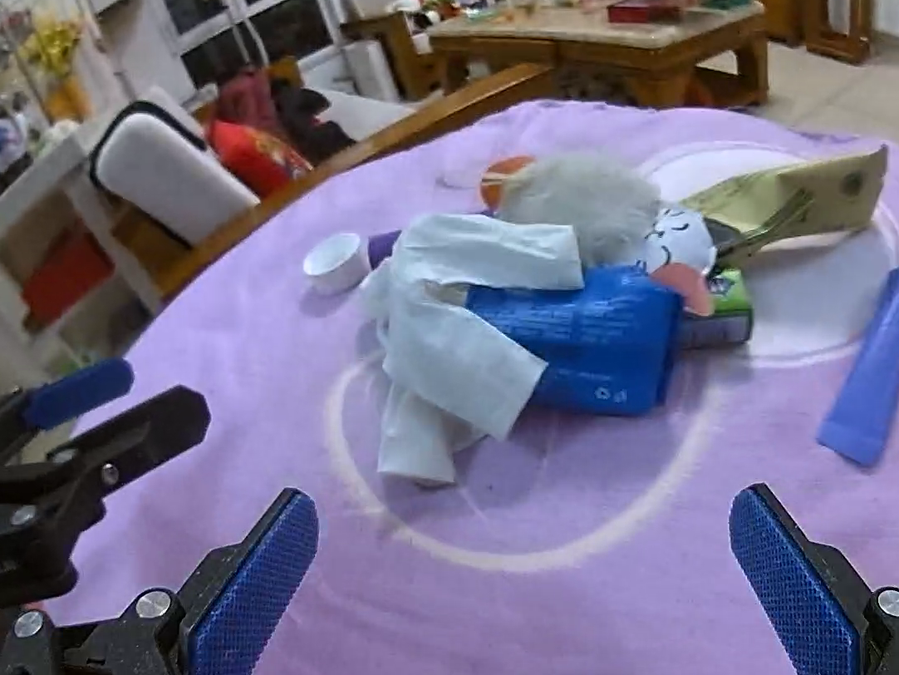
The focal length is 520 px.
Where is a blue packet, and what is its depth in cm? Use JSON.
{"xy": [582, 341], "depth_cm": 16.9}
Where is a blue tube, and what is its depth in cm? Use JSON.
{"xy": [877, 366], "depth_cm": 15.6}
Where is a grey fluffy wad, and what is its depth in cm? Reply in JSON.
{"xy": [582, 199], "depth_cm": 18.2}
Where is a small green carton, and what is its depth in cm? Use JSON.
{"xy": [728, 312], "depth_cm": 17.7}
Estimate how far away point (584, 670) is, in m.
0.123
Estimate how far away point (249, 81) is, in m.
1.131
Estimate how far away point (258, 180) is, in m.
0.903
